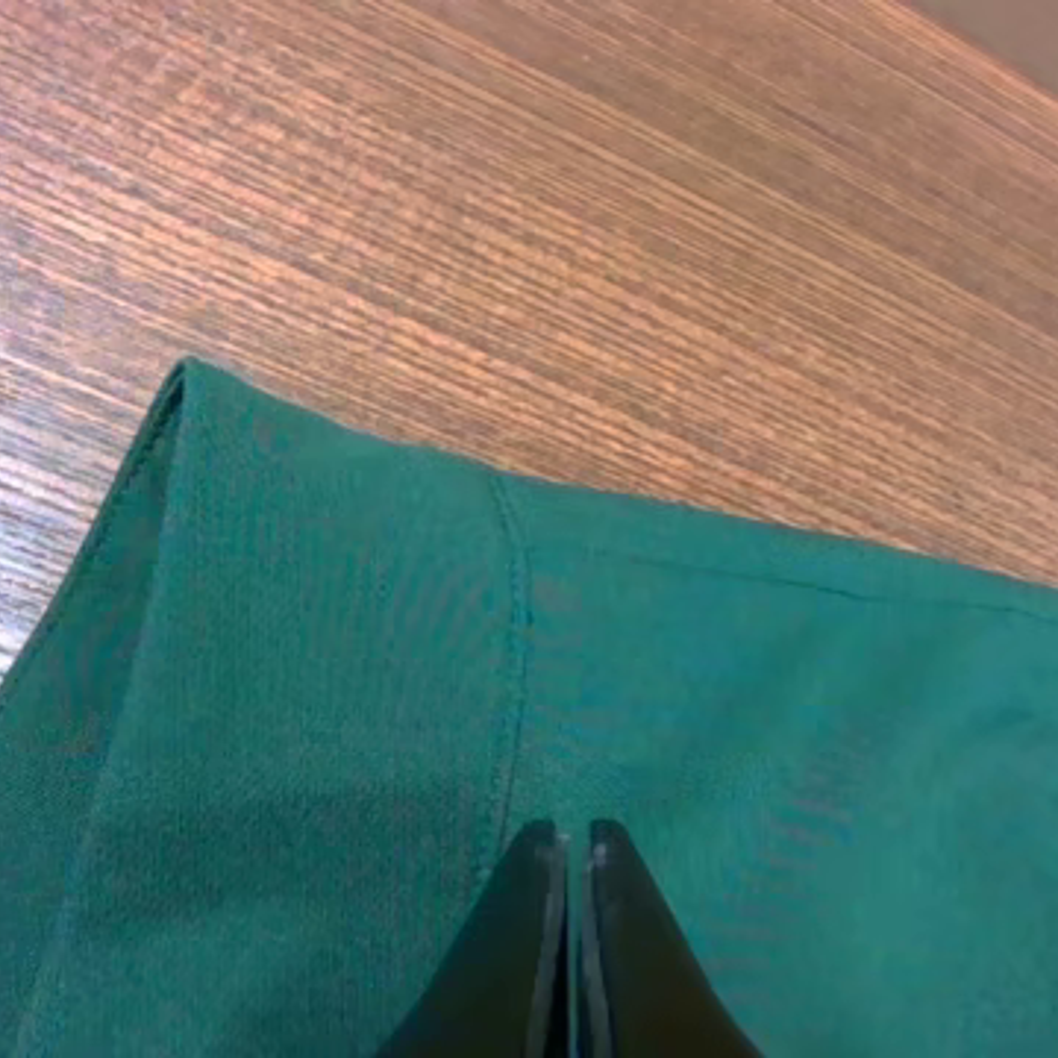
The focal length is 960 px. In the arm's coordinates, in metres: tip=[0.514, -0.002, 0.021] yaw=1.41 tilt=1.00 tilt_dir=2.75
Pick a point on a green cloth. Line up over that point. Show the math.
Green cloth: pixel (877, 768)
Where the gripper would land: (494, 905)
Gap right in the image ~ 0.060 m
Gap up in the image ~ 0.023 m
Image right, in the arm's axes = (cos(yaw), sin(yaw)) = (cos(1.41), sin(1.41)) = (0.160, 0.987)
Image up, in the arm's axes = (-sin(yaw), cos(yaw)) = (-0.987, 0.160)
Move = gap right * image right + gap up * image up = 0.060 * (0.160, 0.987) + 0.023 * (-0.987, 0.160) = (-0.013, 0.063) m
Goal = tip + move = (0.514, -0.002) + (-0.013, 0.063) = (0.501, 0.061) m
Distance to move = sqrt((-0.013)**2 + 0.063**2) = 0.064 m
Lined up already (within 0.02 m)? 0.064 >= 0.02, so no
